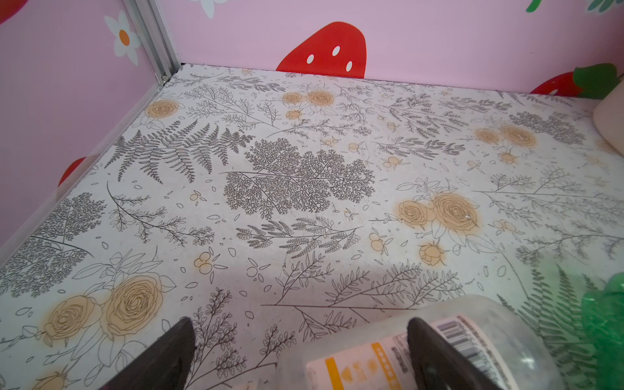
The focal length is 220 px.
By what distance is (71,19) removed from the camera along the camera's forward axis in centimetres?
25.6

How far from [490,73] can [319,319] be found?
0.458 meters

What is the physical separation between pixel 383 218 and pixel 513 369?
0.404 ft

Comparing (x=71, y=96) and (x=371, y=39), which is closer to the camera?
(x=71, y=96)

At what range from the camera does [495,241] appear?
19.3cm

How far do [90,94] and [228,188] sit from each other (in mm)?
241

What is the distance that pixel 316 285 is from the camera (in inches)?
6.58

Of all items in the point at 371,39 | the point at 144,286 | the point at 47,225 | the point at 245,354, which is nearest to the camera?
the point at 245,354

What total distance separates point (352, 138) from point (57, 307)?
299 mm

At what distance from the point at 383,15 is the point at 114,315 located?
17.88 inches

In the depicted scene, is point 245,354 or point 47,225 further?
point 47,225

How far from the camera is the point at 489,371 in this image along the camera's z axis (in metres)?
0.092

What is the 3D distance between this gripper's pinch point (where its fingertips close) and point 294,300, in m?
0.069

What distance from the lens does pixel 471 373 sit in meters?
0.062

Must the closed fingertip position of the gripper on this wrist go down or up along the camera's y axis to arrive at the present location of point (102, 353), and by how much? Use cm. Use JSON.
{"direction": "down", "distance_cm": 3.8}

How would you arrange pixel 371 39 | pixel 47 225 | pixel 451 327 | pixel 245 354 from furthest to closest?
pixel 371 39
pixel 47 225
pixel 245 354
pixel 451 327

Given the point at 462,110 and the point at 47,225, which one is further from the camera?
the point at 462,110

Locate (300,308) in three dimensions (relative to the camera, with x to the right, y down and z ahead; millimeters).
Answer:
(-2, 70, 158)

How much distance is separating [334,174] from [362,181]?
3.0 centimetres

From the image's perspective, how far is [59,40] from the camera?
24.6cm

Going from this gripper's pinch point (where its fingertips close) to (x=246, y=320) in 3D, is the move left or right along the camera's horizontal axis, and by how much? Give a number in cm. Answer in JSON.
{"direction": "left", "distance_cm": 3.9}

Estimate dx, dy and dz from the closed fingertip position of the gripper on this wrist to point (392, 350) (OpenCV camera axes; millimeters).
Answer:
(41, 10, 4)

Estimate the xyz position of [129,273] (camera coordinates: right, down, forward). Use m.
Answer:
(-0.135, 0.049, 0.169)

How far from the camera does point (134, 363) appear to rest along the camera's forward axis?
2.74 inches

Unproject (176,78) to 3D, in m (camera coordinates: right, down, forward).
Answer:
(-0.195, -0.183, 0.337)

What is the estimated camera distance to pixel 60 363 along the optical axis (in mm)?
136

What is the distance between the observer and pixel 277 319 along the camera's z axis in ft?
0.504
